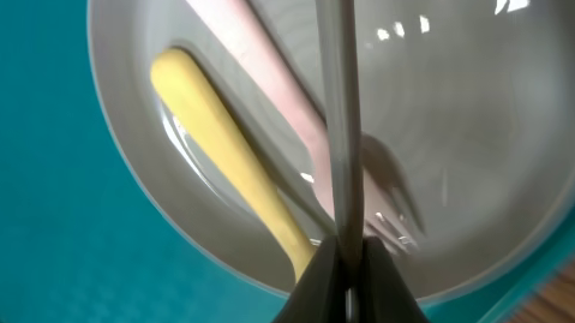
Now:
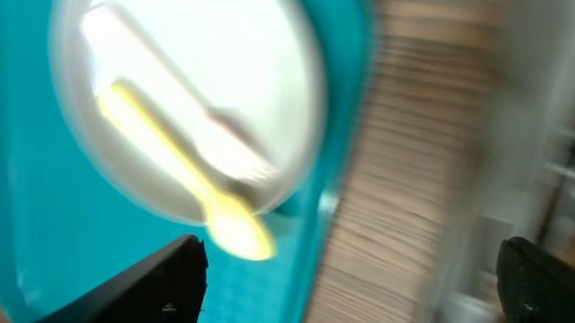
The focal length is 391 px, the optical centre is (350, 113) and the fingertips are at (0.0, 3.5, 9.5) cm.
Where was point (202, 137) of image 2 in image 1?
[304, 167]
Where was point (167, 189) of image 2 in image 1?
[221, 215]
